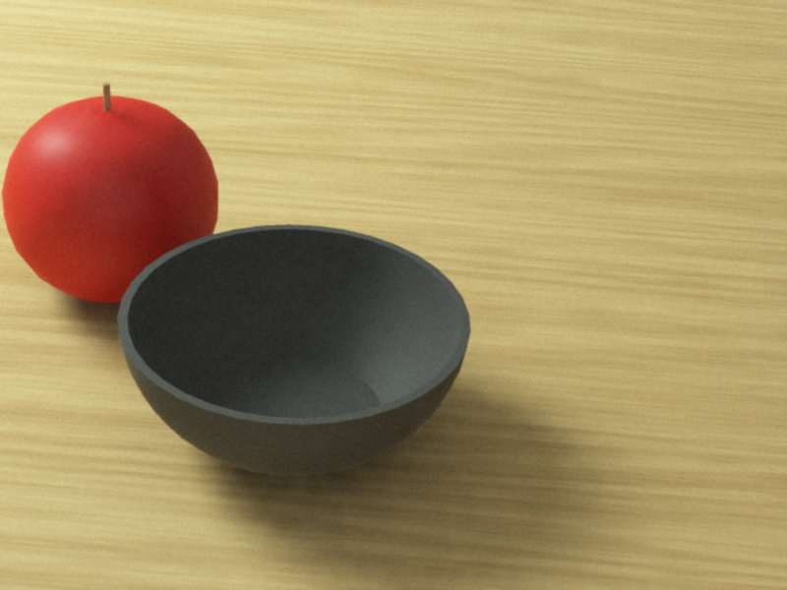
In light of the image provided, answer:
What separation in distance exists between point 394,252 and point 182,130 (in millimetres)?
87

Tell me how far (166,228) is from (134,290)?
40mm

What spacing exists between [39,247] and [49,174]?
26 mm

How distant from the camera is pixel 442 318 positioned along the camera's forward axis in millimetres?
497

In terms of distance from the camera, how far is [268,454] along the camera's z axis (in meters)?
0.44

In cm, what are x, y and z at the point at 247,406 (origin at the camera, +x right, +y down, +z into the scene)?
(-4.7, 3.6, 49.9)

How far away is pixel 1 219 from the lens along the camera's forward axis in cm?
59.4

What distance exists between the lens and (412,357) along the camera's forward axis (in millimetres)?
505

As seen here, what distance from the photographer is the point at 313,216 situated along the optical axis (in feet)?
2.00

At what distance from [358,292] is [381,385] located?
0.04m

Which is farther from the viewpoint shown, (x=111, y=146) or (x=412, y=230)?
(x=412, y=230)

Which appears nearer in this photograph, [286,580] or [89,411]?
[286,580]

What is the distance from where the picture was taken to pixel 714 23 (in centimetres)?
79.6

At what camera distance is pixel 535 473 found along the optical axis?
0.48 metres

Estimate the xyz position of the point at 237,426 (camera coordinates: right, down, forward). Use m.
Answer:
(-0.044, 0.037, 0.434)

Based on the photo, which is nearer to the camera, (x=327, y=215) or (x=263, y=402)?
(x=263, y=402)

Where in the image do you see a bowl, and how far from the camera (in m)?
(293, 345), 0.523 m

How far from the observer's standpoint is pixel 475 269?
58.3cm
